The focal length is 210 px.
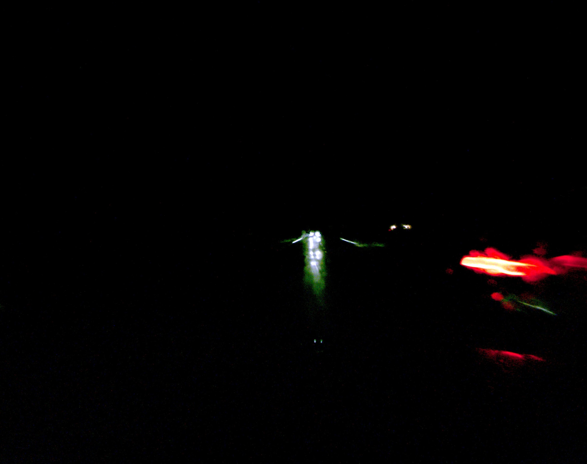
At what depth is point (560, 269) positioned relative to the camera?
8.58 feet

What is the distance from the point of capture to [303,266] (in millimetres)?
9726

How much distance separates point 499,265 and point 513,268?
139 millimetres

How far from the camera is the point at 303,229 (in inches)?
2910

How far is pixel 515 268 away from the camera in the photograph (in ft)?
8.97

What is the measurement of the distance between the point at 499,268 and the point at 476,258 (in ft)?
0.91

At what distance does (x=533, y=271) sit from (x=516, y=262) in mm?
321

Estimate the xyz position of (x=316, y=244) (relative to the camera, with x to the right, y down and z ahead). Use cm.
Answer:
(262, 124, 2521)

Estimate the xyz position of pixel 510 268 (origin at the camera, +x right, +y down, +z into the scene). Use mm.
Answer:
(2878, 449, 2746)

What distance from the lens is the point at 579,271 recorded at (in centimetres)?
252

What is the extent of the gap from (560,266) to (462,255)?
994mm

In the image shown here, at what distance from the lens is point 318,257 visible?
12.8 meters

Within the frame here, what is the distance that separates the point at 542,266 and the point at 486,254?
2.00 ft

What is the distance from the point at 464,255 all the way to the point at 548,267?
34.6 inches

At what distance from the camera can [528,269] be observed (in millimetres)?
2653

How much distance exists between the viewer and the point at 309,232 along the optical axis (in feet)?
253

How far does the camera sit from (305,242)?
95.7ft

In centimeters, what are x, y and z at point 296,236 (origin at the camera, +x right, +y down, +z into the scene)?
(44, 57, 4769)
